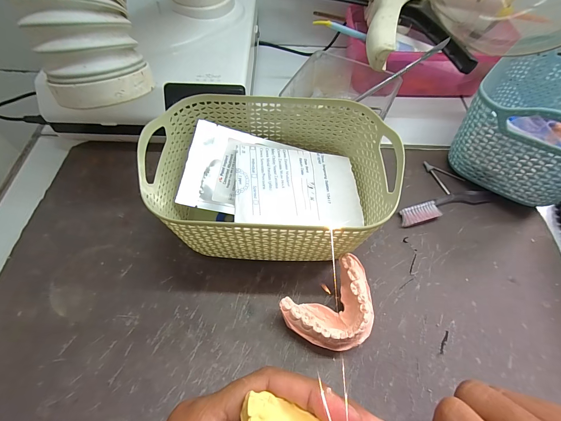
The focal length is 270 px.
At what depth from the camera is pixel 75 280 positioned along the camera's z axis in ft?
0.739

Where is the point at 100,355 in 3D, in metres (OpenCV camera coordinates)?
(-0.132, 0.106, 0.200)

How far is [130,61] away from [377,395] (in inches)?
11.02

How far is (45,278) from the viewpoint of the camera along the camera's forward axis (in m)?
0.224

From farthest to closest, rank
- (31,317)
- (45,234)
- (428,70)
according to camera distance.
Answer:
1. (428,70)
2. (45,234)
3. (31,317)

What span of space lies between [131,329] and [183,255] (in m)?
0.066

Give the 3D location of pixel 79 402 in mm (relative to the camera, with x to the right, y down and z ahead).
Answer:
(-137, 131, 187)

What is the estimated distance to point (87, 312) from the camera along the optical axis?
0.214 meters

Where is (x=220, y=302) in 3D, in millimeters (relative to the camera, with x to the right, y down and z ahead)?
(-48, 74, 220)

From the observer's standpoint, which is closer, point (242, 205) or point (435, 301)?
point (242, 205)

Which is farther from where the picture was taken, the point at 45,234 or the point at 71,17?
the point at 45,234

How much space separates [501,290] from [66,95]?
353mm

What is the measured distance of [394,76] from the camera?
0.274 meters

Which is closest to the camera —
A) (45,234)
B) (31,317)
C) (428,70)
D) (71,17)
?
(71,17)

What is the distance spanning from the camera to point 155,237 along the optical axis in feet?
0.799

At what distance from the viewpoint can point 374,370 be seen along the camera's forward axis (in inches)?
7.91

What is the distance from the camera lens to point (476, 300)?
0.228m

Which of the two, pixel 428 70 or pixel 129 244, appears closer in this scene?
pixel 129 244

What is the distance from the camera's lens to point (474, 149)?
250 mm

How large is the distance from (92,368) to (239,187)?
167mm

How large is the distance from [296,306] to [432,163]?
0.707 ft

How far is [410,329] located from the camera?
8.47 inches

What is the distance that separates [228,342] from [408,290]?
5.99 inches
